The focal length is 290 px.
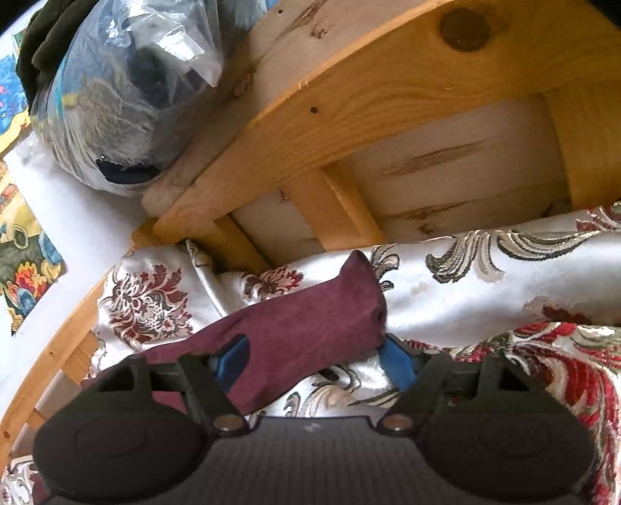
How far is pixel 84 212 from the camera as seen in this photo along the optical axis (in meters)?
0.506

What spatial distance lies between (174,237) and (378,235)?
369 millimetres

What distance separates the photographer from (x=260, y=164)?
209 mm

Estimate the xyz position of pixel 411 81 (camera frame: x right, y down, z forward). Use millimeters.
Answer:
(46, -89, 110)

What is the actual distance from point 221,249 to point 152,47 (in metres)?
0.271

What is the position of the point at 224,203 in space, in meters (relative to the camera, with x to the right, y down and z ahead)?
(-0.092, -0.067, 0.279)

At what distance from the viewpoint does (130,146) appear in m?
0.171

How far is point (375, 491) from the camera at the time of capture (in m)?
0.036

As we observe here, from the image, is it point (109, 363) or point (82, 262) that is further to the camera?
point (82, 262)

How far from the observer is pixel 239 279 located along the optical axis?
310mm

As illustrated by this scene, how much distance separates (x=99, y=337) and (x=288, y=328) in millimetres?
388

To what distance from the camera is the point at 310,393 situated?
0.516 feet

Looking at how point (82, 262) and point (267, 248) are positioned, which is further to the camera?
point (82, 262)

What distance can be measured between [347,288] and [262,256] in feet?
0.615

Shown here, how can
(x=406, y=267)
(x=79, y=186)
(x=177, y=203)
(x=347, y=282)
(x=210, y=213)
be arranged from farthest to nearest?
1. (x=79, y=186)
2. (x=177, y=203)
3. (x=210, y=213)
4. (x=347, y=282)
5. (x=406, y=267)

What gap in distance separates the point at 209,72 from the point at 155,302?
0.319 meters

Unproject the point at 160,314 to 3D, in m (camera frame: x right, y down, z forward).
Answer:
(-0.204, 0.060, 0.341)

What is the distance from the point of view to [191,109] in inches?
6.25

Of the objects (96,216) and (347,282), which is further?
(96,216)

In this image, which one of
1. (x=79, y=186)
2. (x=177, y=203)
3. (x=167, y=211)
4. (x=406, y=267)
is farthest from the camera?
(x=79, y=186)

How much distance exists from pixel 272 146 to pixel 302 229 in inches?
3.64

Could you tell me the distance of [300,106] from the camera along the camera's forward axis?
5.95 inches

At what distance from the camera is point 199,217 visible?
336 millimetres
